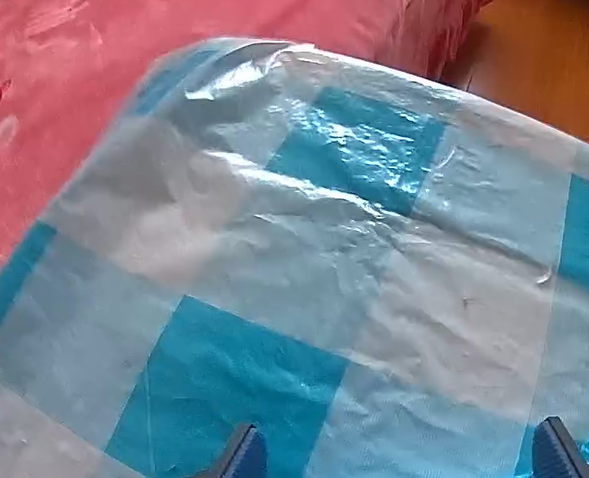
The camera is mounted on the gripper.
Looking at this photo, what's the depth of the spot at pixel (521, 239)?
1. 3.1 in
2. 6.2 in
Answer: 2
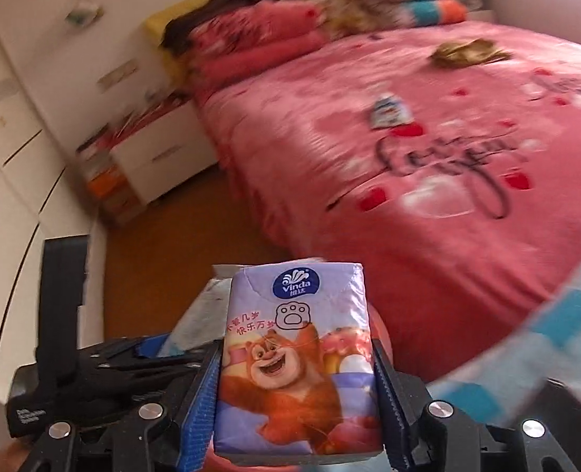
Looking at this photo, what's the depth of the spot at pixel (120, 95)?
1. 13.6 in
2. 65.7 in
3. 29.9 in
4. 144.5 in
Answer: 2
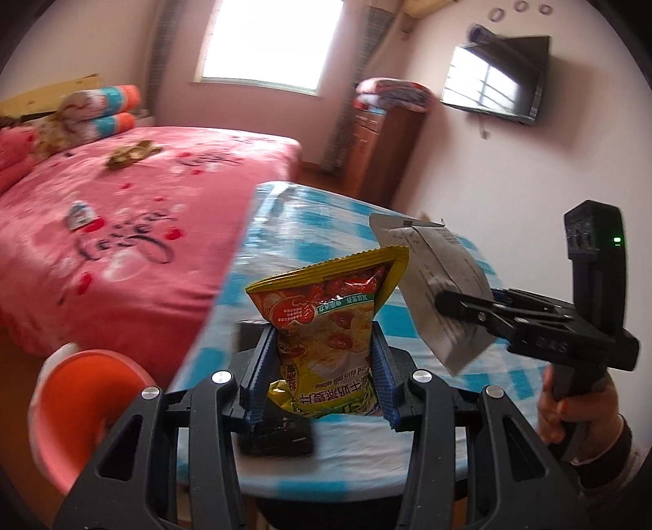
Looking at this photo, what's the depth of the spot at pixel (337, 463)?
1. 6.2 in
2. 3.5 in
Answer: 1
